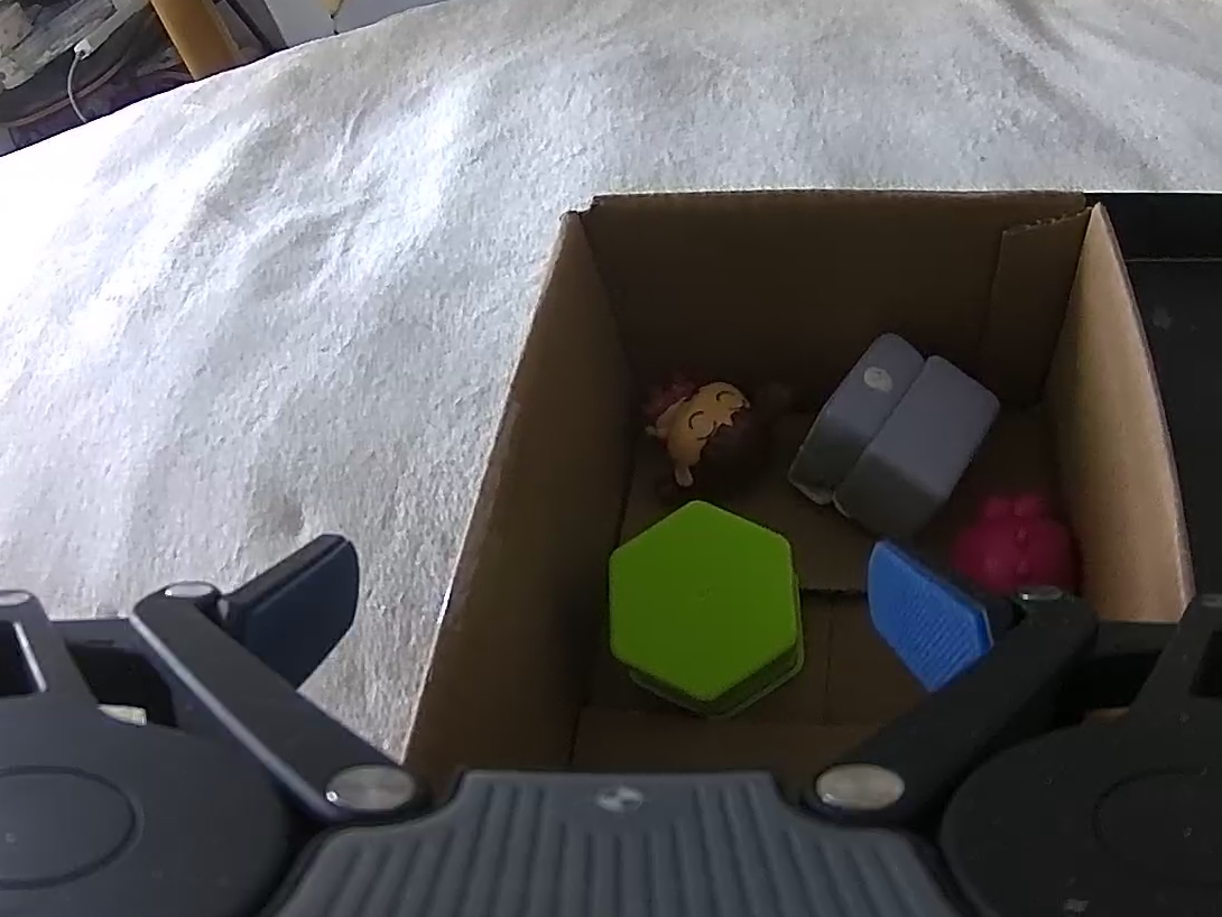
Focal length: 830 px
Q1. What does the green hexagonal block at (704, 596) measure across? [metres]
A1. ~0.045m

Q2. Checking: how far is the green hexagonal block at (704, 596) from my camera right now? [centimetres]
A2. ~19.0cm

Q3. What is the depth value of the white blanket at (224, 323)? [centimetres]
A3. ~42.0cm

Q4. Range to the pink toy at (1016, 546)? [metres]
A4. ~0.188m

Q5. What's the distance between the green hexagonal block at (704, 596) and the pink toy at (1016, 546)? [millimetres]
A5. ~81mm

